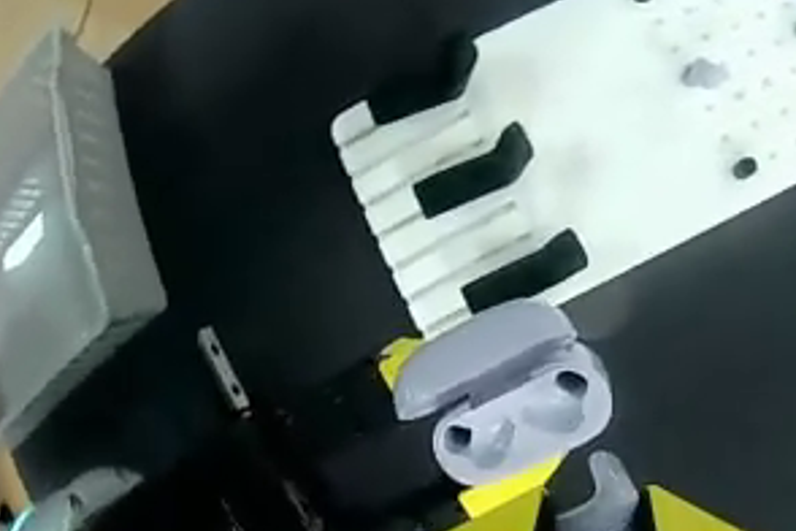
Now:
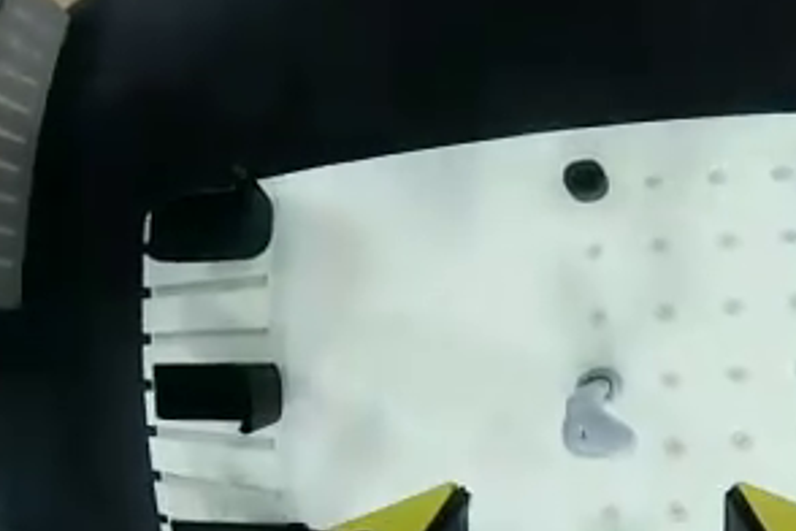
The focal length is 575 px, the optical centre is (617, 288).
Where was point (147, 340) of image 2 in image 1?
[364, 207]
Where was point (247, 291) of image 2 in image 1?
[455, 125]
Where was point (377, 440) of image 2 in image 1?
[586, 158]
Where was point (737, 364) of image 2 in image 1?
[749, 49]
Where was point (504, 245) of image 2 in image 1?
[614, 33]
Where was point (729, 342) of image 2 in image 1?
[740, 40]
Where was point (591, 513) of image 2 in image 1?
[717, 142]
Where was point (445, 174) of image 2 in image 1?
[564, 14]
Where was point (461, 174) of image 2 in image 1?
[573, 11]
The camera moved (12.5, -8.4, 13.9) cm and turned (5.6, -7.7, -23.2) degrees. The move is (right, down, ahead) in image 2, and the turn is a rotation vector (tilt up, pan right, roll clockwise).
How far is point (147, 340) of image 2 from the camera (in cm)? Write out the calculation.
Same point in image 1: (364, 207)
Lens distortion: too large to triangulate
Depth by eye ≈ 18.8 cm
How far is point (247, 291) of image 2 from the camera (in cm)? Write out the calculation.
Same point in image 1: (455, 125)
Lens distortion: too large to triangulate
Depth by eye ≈ 18.2 cm
